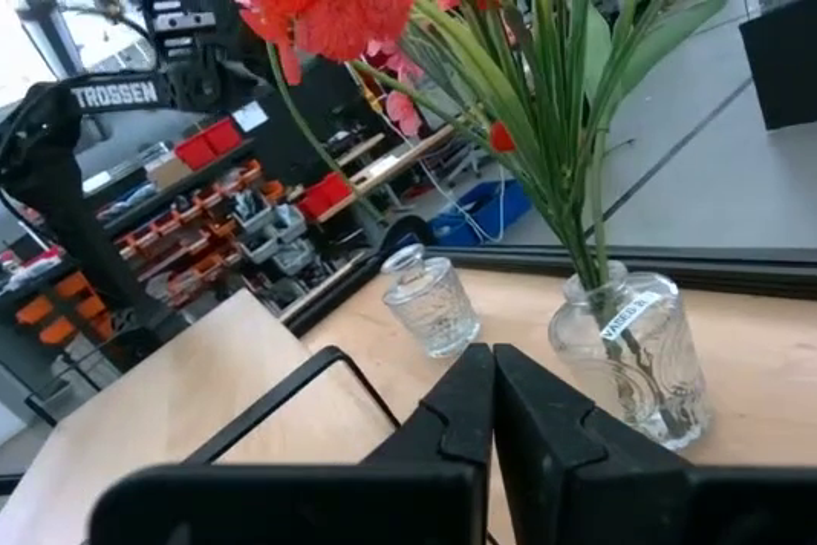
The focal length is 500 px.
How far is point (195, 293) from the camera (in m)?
2.389
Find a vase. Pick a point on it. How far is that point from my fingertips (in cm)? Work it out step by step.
Where the fingertips would meet: at (487, 361), depth: about 10.9 cm
Vase: at (618, 326), depth: about 23.8 cm
Ahead = object depth - fingertip depth = 23.8 - 10.9 = 12.9 cm
Right of the fingertips: about 7.6 cm
Down from the fingertips: about 0.5 cm
Straight-line distance = sqrt(ahead^2 + right^2 + down^2) = sqrt(12.9^2 + 7.6^2 + 0.5^2) = 15.0 cm
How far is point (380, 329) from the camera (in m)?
0.629
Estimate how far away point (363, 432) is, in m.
0.150
